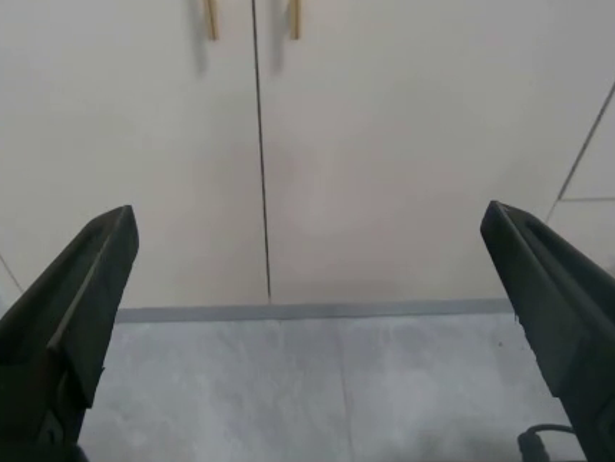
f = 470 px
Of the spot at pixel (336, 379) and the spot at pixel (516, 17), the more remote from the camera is the spot at pixel (336, 379).
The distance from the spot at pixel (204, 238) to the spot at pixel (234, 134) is 17.2 cm.
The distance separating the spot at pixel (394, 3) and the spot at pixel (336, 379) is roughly 57.2 cm.
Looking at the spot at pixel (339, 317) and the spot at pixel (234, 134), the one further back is the spot at pixel (339, 317).
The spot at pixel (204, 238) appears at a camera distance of 63.8 cm.
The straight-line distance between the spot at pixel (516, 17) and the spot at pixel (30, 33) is 47.6 cm.
